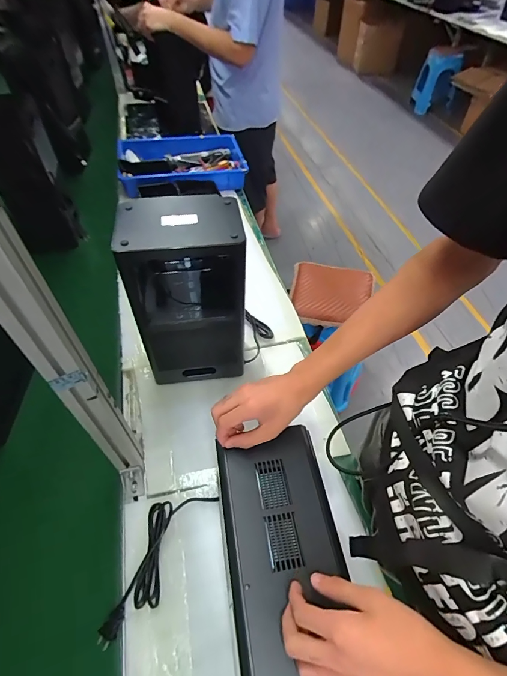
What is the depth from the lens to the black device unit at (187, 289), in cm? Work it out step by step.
Opposite edges: (179, 195), (179, 383)
Actual size parallel to the image plane ≈ 36.0 cm
Apparent size = 383 - 195 = 188 px
Focal length ≈ 360 px
Depth = focal length × actual size / apparent size = 360 × 36.0 / 188 = 68.9 cm
